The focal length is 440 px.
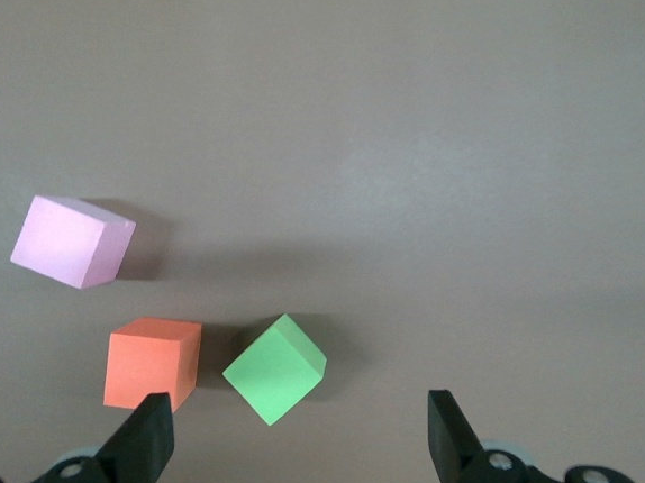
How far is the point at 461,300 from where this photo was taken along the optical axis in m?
0.408

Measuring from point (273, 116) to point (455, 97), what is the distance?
0.170 metres

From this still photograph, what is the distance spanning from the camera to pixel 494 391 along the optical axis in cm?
41.1

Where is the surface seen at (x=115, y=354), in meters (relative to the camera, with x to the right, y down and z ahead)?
(-0.171, 0.093, 0.359)

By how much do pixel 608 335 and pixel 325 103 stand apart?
346 mm

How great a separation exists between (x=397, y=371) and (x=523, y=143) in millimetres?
245

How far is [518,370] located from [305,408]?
0.680ft

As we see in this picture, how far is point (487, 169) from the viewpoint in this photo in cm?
40.2

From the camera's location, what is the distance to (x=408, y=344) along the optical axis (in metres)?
0.412

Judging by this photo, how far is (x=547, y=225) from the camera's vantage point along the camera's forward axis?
1.322 ft

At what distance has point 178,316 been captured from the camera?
0.418 m

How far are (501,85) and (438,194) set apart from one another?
11.7 centimetres

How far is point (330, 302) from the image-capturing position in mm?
412

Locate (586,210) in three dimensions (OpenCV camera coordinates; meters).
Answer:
(0.247, -0.029, 0.401)

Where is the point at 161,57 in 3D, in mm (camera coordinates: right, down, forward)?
(-151, -172, 406)

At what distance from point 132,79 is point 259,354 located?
0.921 ft

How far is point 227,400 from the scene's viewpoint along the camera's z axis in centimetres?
42.0

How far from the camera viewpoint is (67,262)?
1.167 ft
